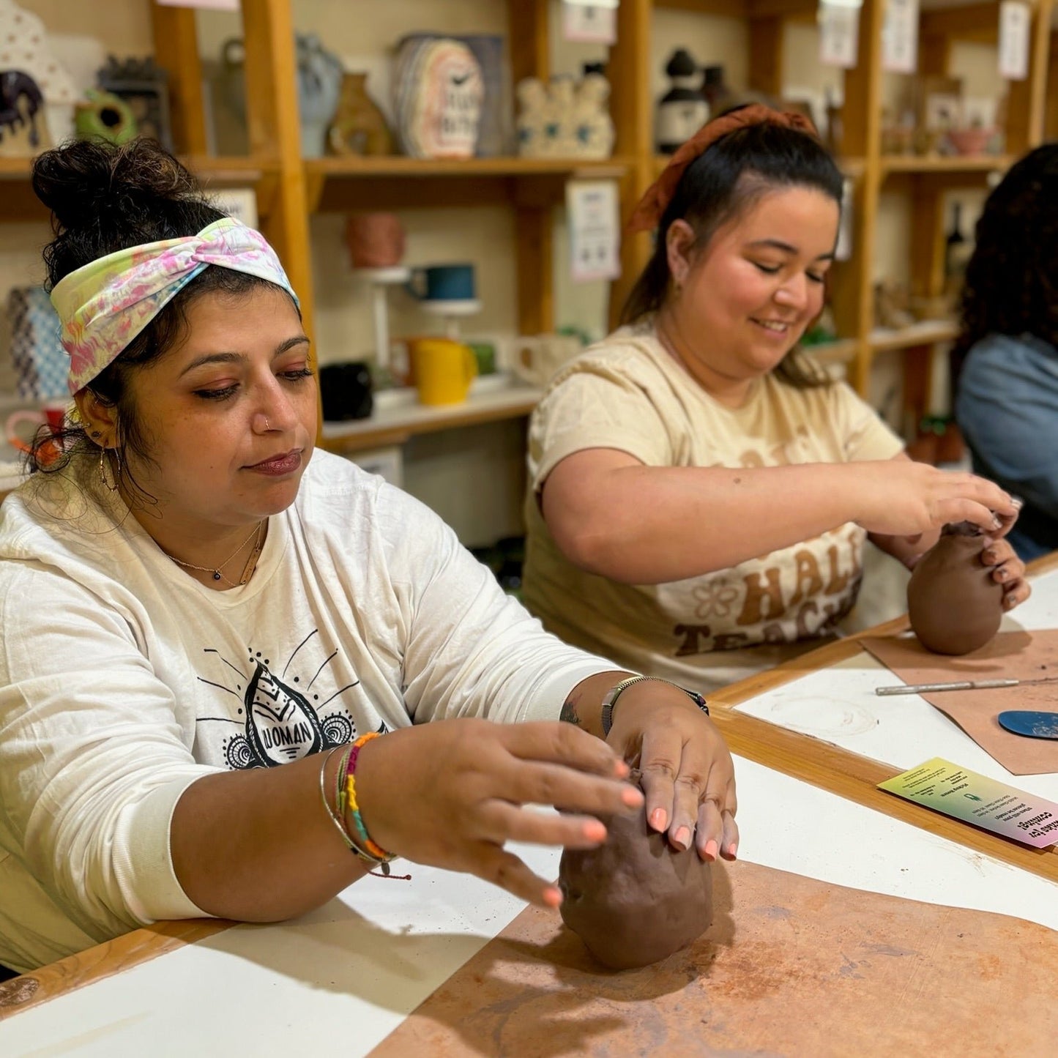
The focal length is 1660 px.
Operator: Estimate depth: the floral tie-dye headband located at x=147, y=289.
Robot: roughly 118.2 centimetres
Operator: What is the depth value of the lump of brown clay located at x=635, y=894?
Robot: roughly 105.2 centimetres
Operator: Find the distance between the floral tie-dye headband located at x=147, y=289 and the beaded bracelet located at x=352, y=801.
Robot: roughly 40.3 centimetres
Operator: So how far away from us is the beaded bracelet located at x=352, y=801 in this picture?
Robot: roughly 104.0 centimetres
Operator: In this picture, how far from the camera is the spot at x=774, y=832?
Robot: roughly 119.0 centimetres
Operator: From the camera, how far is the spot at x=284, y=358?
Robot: roughly 123.6 centimetres
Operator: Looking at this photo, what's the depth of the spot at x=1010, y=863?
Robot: roughly 115.4 centimetres
